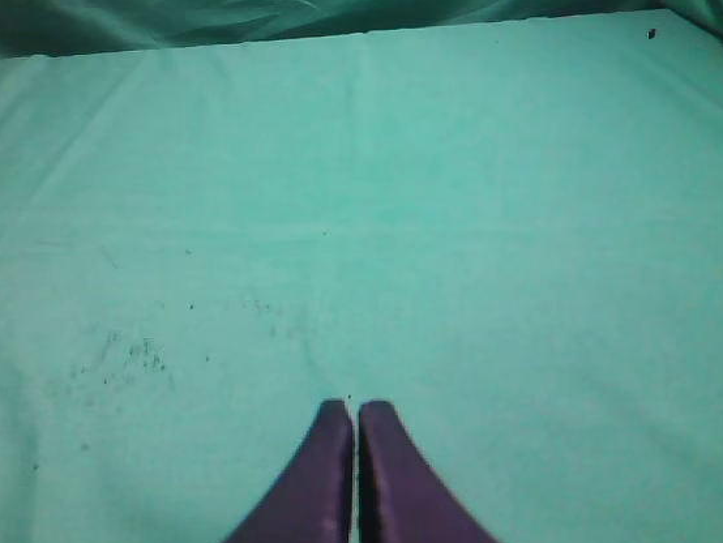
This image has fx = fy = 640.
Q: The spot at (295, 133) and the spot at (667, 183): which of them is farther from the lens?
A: The spot at (295, 133) is the more distant one.
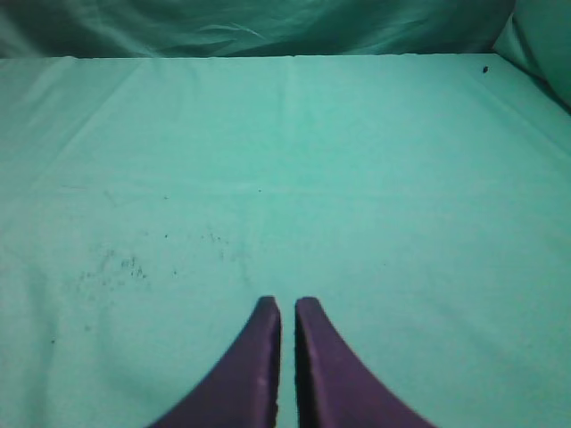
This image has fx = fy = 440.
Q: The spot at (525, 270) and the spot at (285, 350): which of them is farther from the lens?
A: The spot at (525, 270) is the more distant one.
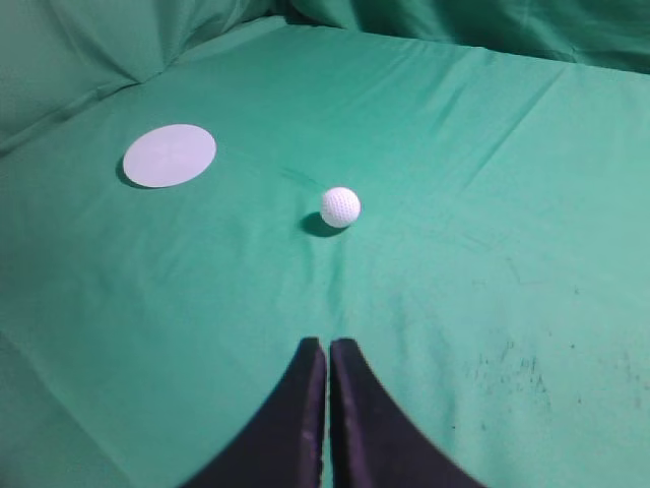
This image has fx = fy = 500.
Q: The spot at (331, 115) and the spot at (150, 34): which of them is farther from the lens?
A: The spot at (150, 34) is the more distant one.
